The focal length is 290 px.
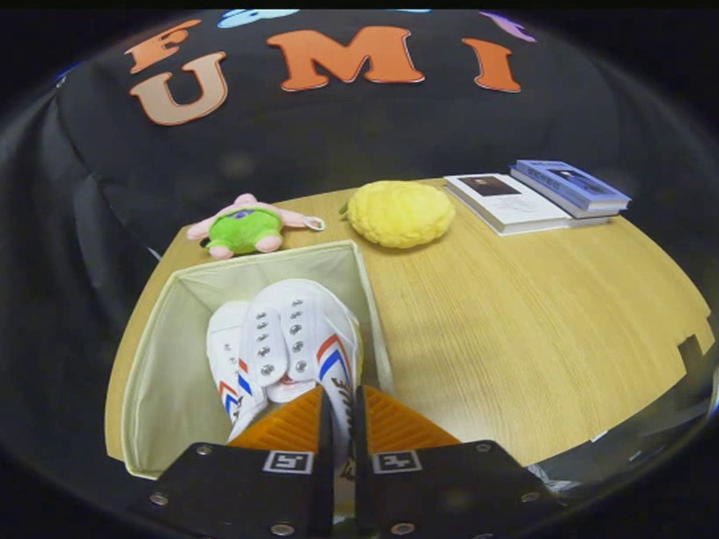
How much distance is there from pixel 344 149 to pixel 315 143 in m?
0.078

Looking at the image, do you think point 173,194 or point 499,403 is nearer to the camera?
point 499,403

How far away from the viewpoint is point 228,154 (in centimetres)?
68.4

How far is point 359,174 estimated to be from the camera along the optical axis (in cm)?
79.4

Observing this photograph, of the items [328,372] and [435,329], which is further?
[435,329]

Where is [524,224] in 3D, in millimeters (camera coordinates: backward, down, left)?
(-468, -102, -306)

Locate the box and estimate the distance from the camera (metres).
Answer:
[161,376], 0.198 metres

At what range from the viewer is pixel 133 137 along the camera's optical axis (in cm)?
55.1

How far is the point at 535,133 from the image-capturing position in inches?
27.58

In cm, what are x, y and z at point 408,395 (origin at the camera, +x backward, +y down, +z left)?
(-27.7, 15.3, -5.4)

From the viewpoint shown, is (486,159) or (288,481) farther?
(486,159)

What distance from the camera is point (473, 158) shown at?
2.538ft

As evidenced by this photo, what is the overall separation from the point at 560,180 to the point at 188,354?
72.5 cm

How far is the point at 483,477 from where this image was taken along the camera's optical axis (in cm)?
5.2

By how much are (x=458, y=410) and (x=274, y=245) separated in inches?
15.48

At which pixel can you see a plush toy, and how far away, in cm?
(248,226), 45.0 cm

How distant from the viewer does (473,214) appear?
54.6cm

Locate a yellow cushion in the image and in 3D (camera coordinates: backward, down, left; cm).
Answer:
(401, 213), at (-40.8, -9.3, -6.1)

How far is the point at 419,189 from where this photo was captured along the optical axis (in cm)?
43.9

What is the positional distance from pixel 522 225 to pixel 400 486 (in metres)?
0.535

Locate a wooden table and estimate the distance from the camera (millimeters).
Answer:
[522,332], 319 millimeters
